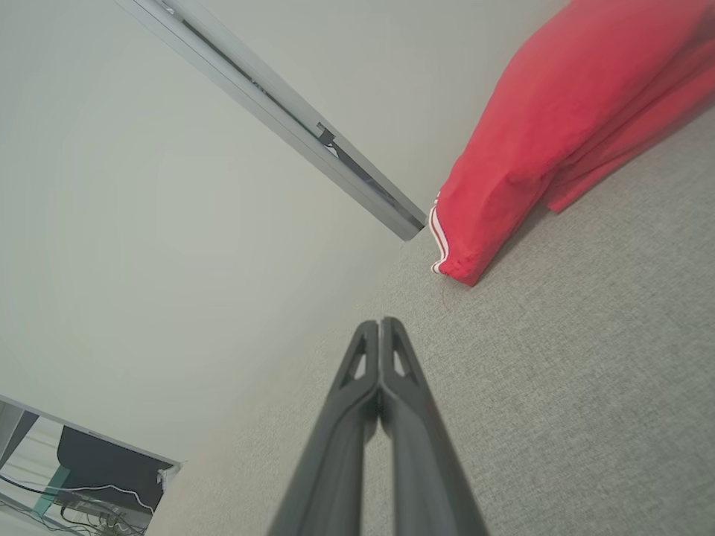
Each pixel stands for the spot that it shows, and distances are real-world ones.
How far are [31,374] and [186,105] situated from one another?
0.764m

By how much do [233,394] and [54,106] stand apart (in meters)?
0.679

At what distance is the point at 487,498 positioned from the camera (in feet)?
0.531

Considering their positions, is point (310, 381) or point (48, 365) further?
point (48, 365)

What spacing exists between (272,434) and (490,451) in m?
0.271

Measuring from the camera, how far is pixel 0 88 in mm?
586

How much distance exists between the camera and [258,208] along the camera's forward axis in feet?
2.273

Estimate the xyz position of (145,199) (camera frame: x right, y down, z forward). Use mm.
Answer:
(-379, -122, 681)

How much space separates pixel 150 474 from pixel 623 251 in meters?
1.714

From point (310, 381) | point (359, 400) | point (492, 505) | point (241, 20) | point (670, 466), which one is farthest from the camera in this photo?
point (241, 20)

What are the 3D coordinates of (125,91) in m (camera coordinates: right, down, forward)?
(-0.360, -0.273, 0.598)

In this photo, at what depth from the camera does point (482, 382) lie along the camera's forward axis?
0.668 feet

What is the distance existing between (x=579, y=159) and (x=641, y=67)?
5.5 centimetres

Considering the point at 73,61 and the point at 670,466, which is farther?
the point at 73,61

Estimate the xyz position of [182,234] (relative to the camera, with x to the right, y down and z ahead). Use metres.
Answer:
(-0.329, -0.063, 0.713)

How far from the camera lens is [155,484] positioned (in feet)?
4.491

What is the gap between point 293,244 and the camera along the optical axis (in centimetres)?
72.8

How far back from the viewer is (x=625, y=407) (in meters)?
0.142

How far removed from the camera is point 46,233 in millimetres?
704

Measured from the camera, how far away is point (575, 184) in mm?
236

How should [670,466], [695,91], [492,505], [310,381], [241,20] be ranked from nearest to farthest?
[670,466]
[492,505]
[695,91]
[310,381]
[241,20]

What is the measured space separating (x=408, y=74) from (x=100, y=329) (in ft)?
2.660

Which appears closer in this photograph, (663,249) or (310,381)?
(663,249)
